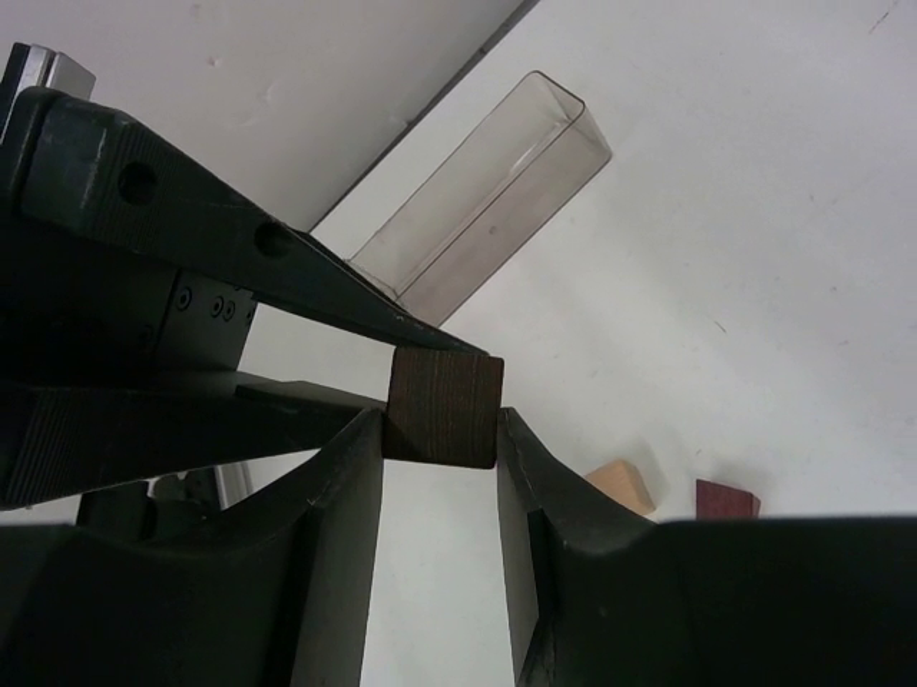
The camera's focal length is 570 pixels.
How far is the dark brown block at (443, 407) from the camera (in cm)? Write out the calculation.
Physical size ~ 2.9 cm
Opposite edges: (438, 462), (449, 353)
Size in pixels = sqrt((449 - 438)**2 + (462 - 353)**2) = 110 px
Depth = focal length * physical size / size in pixels = 570 * 2.9 / 110 = 15.0 cm
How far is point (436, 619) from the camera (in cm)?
39.8
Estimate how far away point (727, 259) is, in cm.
36.7
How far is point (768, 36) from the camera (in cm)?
40.4
